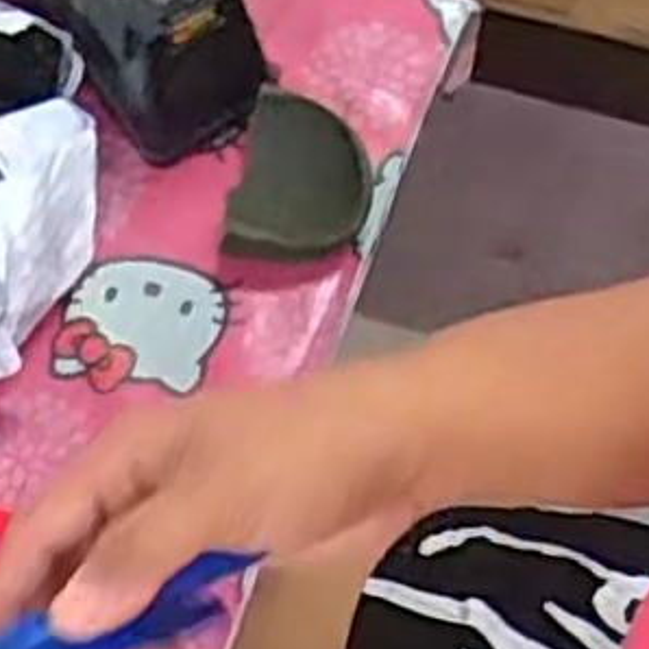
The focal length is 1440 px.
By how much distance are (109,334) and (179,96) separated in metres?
0.13

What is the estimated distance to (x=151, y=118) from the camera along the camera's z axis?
0.73m

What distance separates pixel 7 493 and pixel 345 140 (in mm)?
230

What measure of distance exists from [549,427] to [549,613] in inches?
9.12

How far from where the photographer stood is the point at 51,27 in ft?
2.38

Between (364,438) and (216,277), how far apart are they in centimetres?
30.7

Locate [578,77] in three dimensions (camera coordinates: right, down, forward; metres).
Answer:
(0.208, -0.201, 1.207)

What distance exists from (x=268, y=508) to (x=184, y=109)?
0.36 meters

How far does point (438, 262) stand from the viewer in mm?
1652

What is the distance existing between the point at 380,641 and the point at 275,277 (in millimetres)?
179

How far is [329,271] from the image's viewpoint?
693 mm

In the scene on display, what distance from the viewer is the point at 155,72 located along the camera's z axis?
2.343 ft

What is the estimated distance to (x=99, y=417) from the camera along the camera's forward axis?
0.67 meters

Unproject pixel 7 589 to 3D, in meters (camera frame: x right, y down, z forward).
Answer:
(-0.093, 0.078, 0.416)

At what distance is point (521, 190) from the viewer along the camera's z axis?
1581 millimetres

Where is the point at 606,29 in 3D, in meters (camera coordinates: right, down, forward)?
(0.231, -0.241, 1.211)

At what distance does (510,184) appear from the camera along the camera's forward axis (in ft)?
5.16

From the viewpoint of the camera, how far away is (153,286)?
0.70 m
